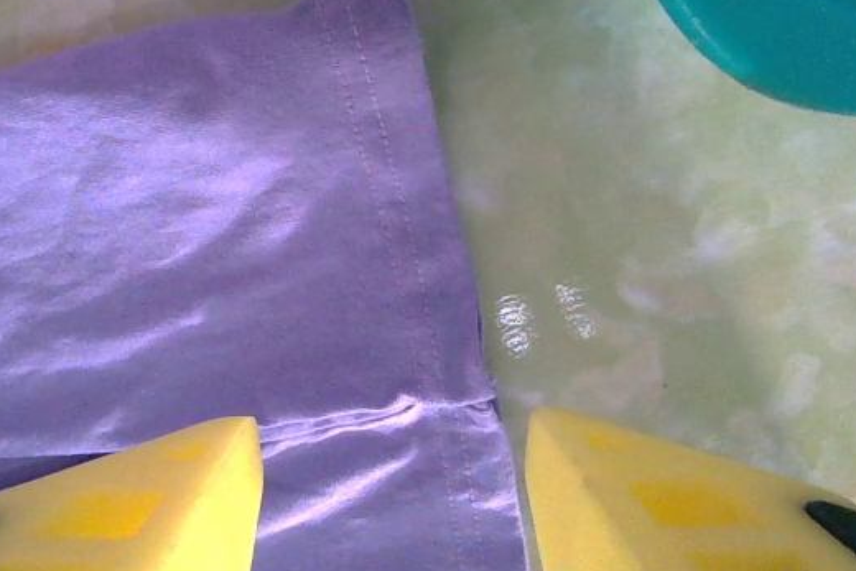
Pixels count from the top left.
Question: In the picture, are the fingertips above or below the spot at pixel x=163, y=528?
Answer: The fingertips appear above the spot at pixel x=163, y=528 in the picture.

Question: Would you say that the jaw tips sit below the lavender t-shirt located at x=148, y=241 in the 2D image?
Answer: Yes.

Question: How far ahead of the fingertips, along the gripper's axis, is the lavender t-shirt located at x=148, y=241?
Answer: 0.088 m or so.

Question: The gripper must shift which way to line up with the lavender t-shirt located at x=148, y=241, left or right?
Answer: Left.

